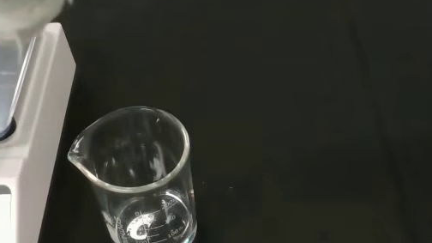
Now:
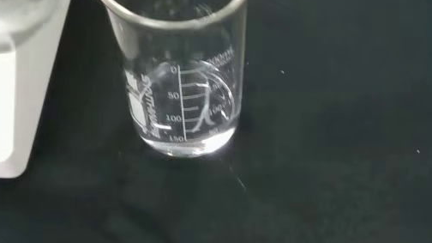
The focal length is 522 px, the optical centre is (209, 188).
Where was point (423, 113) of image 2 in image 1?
[342, 218]
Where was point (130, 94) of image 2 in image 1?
[107, 225]
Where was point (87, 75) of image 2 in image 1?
[75, 200]
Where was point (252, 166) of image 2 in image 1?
out of view
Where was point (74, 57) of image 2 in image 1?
[64, 185]
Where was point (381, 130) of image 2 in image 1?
[308, 234]
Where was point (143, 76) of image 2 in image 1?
[115, 217]
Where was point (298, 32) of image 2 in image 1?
[243, 152]
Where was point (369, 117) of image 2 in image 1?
[299, 223]
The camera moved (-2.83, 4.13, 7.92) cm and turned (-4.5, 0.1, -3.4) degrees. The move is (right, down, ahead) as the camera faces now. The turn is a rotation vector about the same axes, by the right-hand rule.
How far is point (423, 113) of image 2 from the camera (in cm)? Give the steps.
Match in image 1: (342, 218)
Lens distortion: small
With the camera's turn undone = (342, 218) rotated by (4.5, -0.1, 3.4) degrees = (340, 185)
Shift in x = 340 - 423 = -83 px
Pixels from centre = 340 - 209 = 131 px
Depth = (focal length * move right - pixels from centre * move ahead) / shift = (522 * (-2.83) - 131 * 7.92) / (-83) = (-1477.26 - 1037.52) / (-83) = -2514.78 / (-83) = 30.3 cm
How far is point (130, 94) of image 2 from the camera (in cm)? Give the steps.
Match in image 1: (107, 225)
Lens distortion: small
With the camera's turn undone = (107, 225) rotated by (4.5, -0.1, 3.4) degrees = (105, 178)
Shift in y = 178 - 94 = 84 px
Pixels from centre = 178 - 188 = -10 px
Depth = (focal length * move down - pixels from centre * move ahead) / shift = (522 * 4.13 - (-10) * 7.92) / 84 = (2155.86 - (-79.2)) / 84 = 2235.06 / 84 = 26.6 cm
